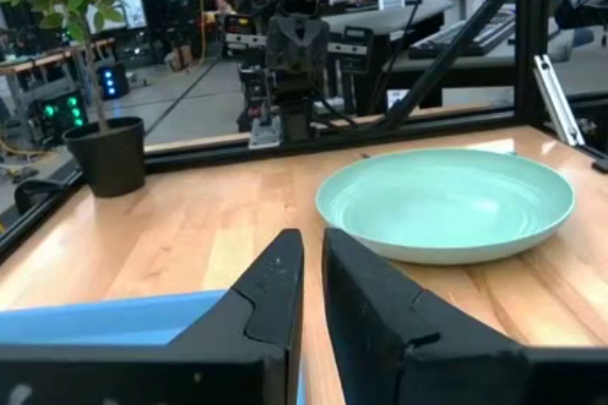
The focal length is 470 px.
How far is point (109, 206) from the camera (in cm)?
67.1
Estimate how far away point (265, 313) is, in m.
0.067
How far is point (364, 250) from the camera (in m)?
0.094
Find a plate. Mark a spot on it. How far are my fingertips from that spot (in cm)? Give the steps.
Where the fingertips would meet: at (309, 257), depth: about 11.0 cm
Plate: at (437, 206), depth: about 51.2 cm
Forward = object depth - fingertip depth = 51.2 - 11.0 = 40.2 cm
Right of the fingertips: about 17.8 cm
Down from the fingertips: about 1.4 cm
Total distance = sqrt(forward^2 + right^2 + down^2) = sqrt(40.2^2 + 17.8^2 + 1.4^2) = 44.0 cm
